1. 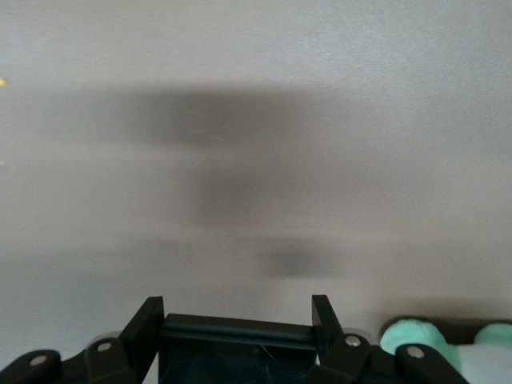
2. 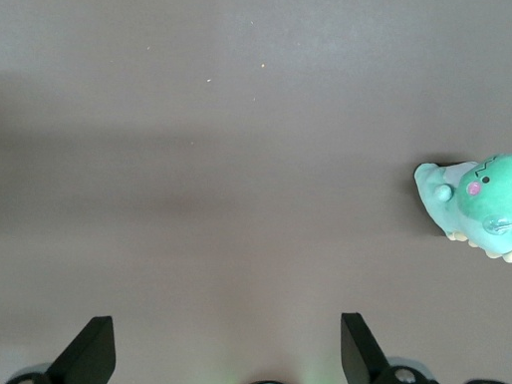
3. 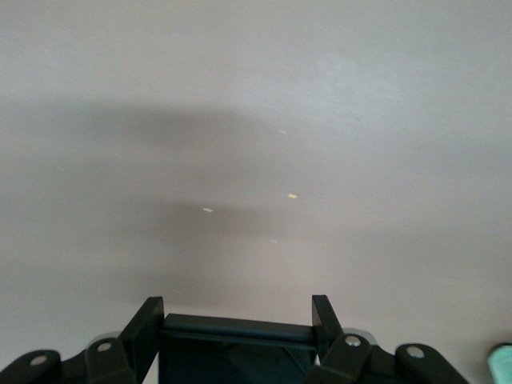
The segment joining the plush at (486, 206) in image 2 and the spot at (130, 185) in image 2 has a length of 49.9 cm.
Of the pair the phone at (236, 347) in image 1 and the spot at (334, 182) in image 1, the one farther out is the spot at (334, 182) in image 1.
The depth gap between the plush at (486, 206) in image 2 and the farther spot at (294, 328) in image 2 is 22.9 cm.
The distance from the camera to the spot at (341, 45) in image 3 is 26.3 cm.
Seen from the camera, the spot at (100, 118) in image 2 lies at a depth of 57.9 cm.
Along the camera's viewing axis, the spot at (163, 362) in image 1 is 14.1 cm out.
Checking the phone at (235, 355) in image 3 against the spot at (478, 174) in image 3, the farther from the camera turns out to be the spot at (478, 174) in image 3.
